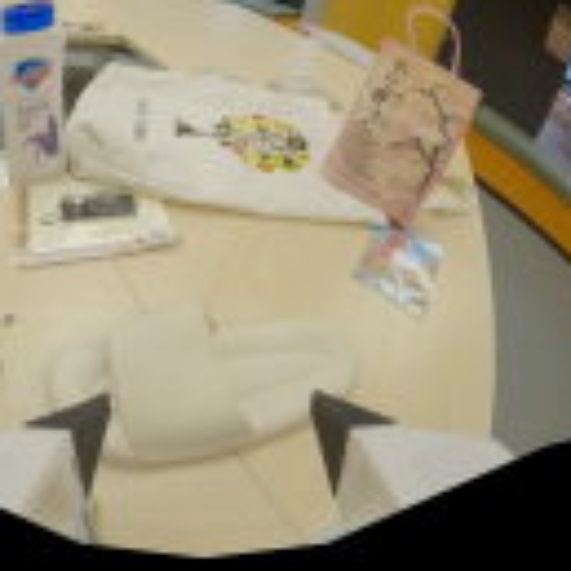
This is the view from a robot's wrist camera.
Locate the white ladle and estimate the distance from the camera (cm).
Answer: not in this picture
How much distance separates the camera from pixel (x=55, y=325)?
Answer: 28.1 centimetres
